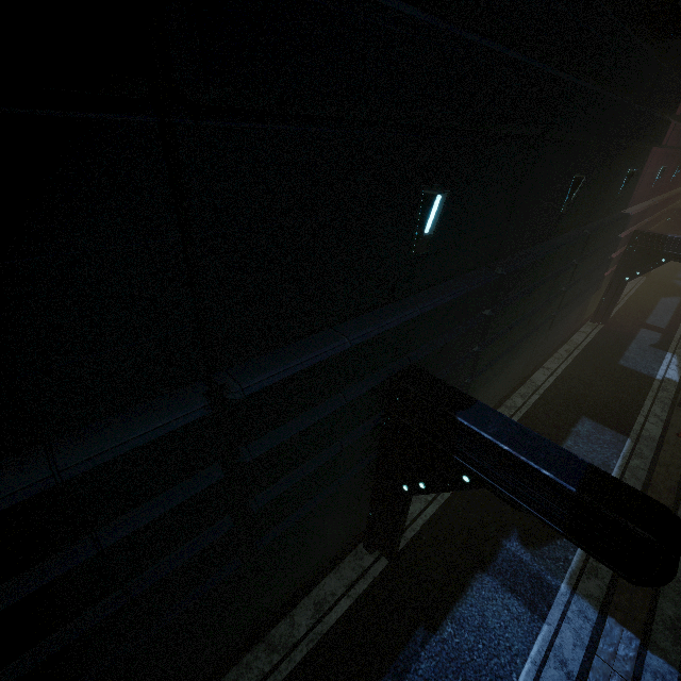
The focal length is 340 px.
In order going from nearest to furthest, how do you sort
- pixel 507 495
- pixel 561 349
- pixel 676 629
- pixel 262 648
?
pixel 507 495 < pixel 262 648 < pixel 676 629 < pixel 561 349

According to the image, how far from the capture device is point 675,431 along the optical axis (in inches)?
458

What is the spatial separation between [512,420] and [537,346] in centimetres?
1008

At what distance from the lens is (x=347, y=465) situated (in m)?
5.65

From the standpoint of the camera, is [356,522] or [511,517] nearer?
[356,522]

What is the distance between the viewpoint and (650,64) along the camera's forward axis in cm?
773

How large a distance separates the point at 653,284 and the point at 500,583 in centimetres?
2706

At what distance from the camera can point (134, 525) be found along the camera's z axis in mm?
3178

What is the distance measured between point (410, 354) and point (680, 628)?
8001 millimetres

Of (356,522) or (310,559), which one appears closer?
(310,559)

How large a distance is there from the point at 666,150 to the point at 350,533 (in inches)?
776

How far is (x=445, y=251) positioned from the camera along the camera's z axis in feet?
17.6

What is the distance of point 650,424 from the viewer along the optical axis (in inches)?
470

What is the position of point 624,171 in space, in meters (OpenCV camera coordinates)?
(9.17, -5.46, 11.02)

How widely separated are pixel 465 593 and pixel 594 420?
27.0ft

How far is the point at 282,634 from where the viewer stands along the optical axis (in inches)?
254

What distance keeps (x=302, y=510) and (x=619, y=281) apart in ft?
65.0

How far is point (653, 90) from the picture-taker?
8773 millimetres

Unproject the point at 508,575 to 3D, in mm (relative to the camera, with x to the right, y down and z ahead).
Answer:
(3707, 5190, 7531)

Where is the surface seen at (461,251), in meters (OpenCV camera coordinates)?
(2.03, -1.49, 5.71)

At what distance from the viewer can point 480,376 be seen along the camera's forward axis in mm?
8766

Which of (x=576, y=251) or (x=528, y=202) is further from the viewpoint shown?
(x=576, y=251)

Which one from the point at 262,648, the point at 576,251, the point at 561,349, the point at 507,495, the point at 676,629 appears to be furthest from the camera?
the point at 561,349
